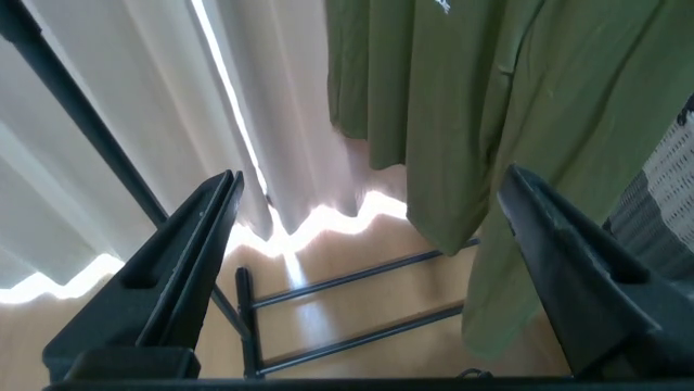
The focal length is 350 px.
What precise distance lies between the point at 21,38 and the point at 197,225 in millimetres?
300

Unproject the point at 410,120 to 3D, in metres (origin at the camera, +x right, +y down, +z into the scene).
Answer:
(0.084, -0.093, 0.456)

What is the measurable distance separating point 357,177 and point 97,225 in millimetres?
651

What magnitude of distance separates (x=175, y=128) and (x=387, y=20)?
0.518m

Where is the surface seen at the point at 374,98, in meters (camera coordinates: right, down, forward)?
(0.041, -0.127, 0.480)

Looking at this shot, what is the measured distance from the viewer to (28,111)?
0.627m

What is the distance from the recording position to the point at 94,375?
0.260 ft

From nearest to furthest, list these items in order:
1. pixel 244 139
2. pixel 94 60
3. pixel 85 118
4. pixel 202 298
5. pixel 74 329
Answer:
pixel 74 329 → pixel 202 298 → pixel 85 118 → pixel 94 60 → pixel 244 139

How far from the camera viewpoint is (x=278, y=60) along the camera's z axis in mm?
664

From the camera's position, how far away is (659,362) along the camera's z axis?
3.24 inches

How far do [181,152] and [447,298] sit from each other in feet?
2.289

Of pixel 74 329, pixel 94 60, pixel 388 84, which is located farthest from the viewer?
pixel 94 60

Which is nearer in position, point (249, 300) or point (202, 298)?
point (202, 298)

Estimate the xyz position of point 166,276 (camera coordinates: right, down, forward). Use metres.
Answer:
(-0.053, 0.025, 0.105)

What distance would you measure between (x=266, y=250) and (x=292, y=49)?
0.554m

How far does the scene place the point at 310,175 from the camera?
90.0 centimetres

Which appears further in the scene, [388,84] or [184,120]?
[184,120]

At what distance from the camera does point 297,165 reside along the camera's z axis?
857mm

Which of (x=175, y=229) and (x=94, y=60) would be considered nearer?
(x=175, y=229)

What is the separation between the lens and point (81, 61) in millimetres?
566

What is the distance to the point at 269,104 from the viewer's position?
712mm

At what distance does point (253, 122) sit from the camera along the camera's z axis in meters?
0.712

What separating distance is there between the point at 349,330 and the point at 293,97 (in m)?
0.539
